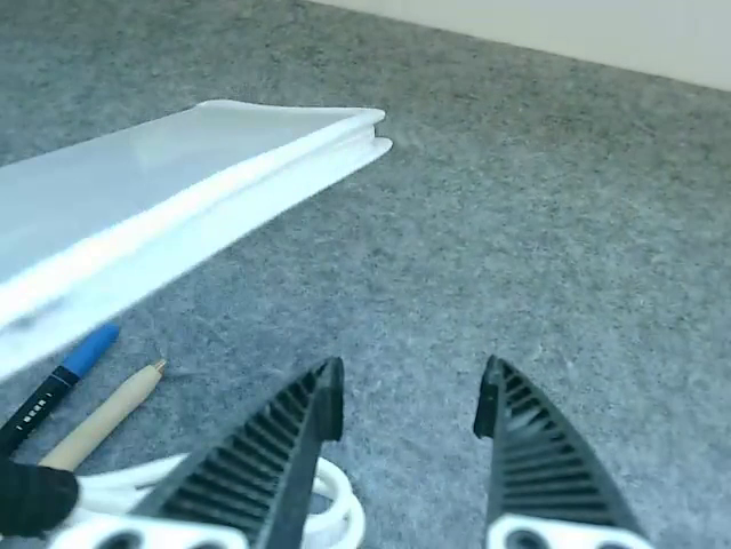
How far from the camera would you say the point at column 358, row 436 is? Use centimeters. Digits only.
20.6
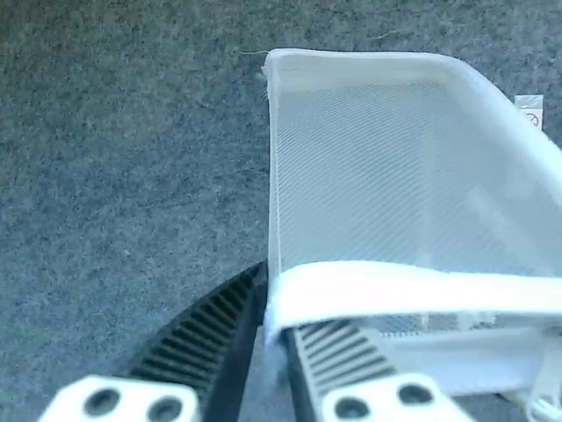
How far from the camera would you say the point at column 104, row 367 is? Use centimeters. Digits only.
32.4
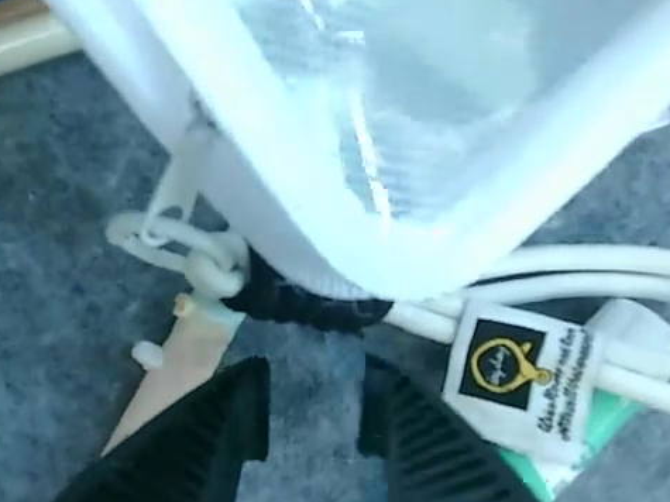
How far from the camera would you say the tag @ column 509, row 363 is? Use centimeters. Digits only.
12.8
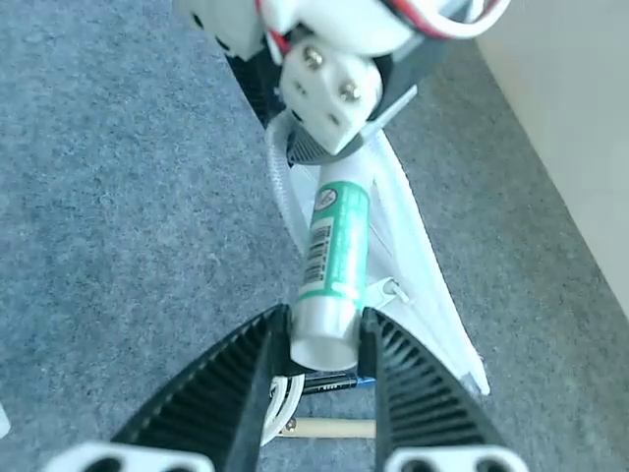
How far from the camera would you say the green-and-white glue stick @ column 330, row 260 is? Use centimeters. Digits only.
13.8
